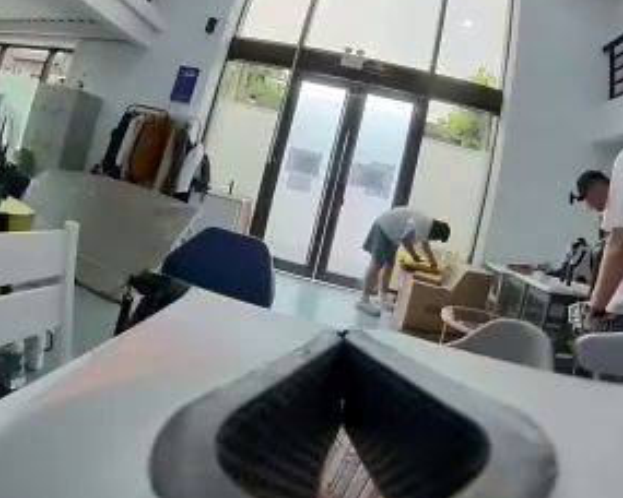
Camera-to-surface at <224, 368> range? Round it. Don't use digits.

fifty-five centimetres

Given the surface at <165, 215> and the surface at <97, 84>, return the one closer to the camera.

the surface at <165, 215>

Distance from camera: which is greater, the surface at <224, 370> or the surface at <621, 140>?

the surface at <621, 140>

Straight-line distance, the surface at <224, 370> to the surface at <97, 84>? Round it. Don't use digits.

four hundred eighty-four centimetres

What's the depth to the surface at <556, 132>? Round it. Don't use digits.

three hundred six centimetres

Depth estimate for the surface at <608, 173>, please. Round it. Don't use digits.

three hundred centimetres

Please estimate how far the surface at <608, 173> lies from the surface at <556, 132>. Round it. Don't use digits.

eighty-nine centimetres

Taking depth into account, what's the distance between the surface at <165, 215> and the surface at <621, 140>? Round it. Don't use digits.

four hundred seventy-seven centimetres

